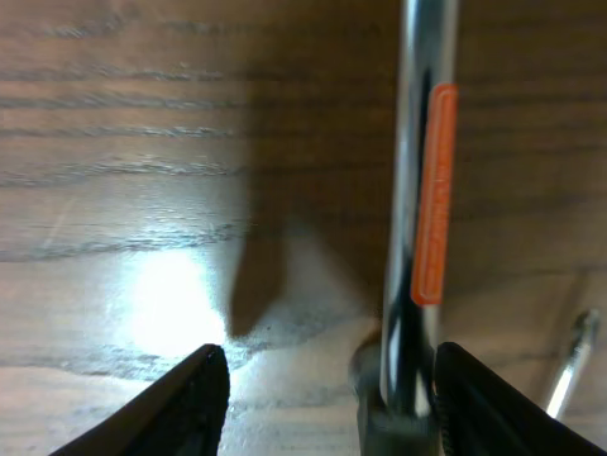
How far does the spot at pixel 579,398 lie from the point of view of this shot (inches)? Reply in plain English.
The distance from the camera to the spot at pixel 579,398 is 4.4 in.
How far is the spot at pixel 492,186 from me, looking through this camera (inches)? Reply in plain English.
From the lens, the spot at pixel 492,186 is about 3.7 in away.
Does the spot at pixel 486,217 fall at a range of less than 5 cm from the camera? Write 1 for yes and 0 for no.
0
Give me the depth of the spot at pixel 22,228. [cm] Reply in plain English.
The depth of the spot at pixel 22,228 is 9.9 cm.
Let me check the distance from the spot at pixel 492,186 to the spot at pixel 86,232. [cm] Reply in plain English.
The actual distance between the spot at pixel 492,186 and the spot at pixel 86,232 is close to 9.6 cm.
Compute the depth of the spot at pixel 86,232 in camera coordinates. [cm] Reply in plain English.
From the lens, the spot at pixel 86,232 is about 9.9 cm away.
